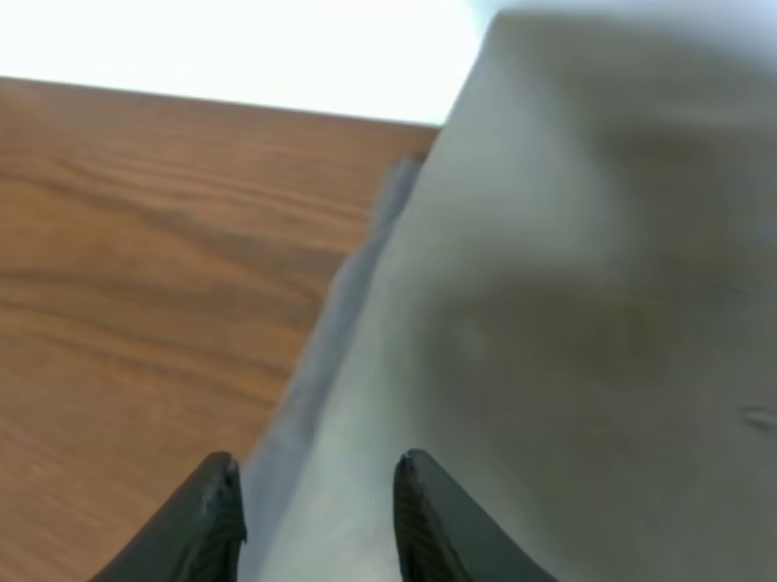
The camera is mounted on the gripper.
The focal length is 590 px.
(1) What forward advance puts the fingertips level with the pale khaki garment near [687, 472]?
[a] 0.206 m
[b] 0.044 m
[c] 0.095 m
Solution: [b] 0.044 m
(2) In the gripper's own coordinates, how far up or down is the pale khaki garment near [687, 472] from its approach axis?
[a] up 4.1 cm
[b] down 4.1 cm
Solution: [b] down 4.1 cm
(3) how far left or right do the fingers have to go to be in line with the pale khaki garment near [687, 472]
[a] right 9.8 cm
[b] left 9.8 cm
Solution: [a] right 9.8 cm
